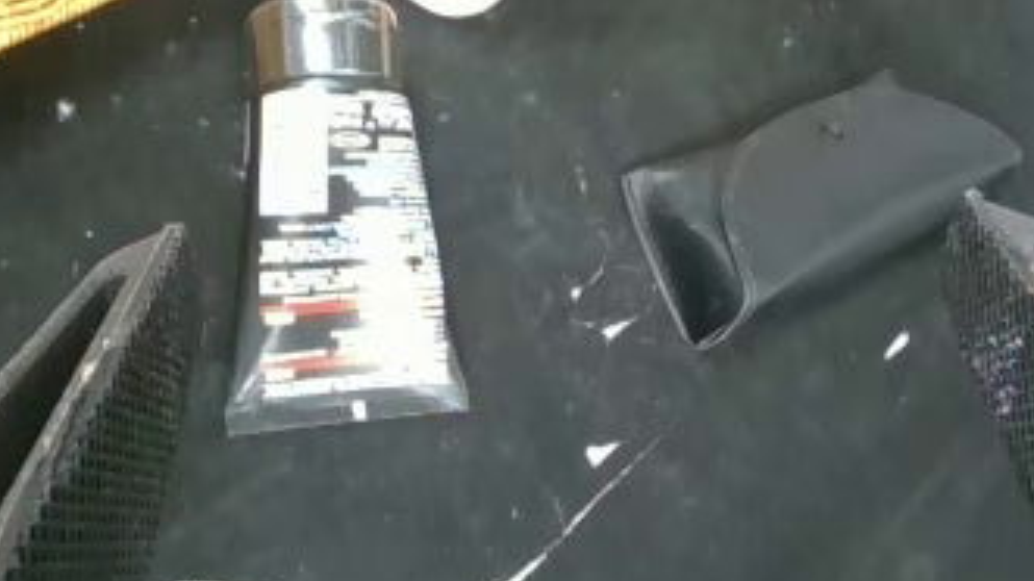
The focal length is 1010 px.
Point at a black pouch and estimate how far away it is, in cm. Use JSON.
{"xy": [770, 210], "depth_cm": 37.2}
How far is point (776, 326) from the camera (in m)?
0.383
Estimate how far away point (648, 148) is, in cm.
39.0
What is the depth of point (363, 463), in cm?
30.4
